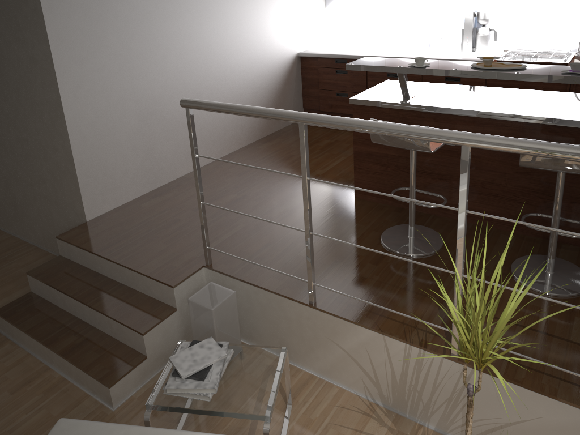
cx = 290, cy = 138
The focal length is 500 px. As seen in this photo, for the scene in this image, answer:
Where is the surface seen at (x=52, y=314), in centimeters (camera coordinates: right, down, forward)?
(-151, 112, 316)

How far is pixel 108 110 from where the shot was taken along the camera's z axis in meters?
3.74

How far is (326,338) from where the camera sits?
2626 millimetres

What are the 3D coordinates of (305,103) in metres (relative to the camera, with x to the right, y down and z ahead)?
(0.19, -0.41, 5.94)

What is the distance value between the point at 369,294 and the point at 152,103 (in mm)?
2379

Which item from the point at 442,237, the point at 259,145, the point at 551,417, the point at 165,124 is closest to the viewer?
the point at 551,417

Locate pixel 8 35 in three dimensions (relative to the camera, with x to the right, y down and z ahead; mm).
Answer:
(-2028, -740, 3570)

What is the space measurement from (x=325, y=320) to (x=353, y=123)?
3.65 feet

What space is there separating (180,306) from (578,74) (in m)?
2.57

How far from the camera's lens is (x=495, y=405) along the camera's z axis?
84.7 inches

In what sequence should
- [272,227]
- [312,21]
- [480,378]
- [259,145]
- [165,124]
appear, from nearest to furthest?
[480,378] → [272,227] → [165,124] → [259,145] → [312,21]

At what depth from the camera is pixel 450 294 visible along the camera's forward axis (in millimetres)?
2639

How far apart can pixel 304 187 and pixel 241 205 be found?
1484mm

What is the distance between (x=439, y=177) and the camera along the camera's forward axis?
3.38m

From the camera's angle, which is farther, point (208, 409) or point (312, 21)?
point (312, 21)

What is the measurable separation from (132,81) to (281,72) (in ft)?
6.63

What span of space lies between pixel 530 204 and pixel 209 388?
85.7 inches

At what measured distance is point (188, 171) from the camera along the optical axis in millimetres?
4530

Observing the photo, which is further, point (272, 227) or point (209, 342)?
point (272, 227)

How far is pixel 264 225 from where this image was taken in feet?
11.5

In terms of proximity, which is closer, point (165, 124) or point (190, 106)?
point (190, 106)

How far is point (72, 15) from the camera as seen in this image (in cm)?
341

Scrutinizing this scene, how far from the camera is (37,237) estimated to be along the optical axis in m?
4.29
